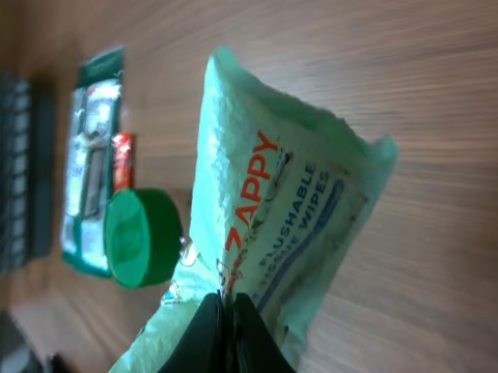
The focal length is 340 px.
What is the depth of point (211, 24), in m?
0.29
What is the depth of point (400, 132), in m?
0.17
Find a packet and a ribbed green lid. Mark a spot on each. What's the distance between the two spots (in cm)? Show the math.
Packet: at (97, 94), depth: about 42.6 cm
Ribbed green lid: at (142, 223), depth: about 20.3 cm
Gap across the image: about 18.0 cm
Depth gap = 42.6 - 20.3 = 22.3 cm
Straight-line distance = sqrt(gap across the image^2 + depth gap^2) = sqrt(18.0^2 + 22.3^2) = 28.7 cm
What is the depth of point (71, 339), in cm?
53.2
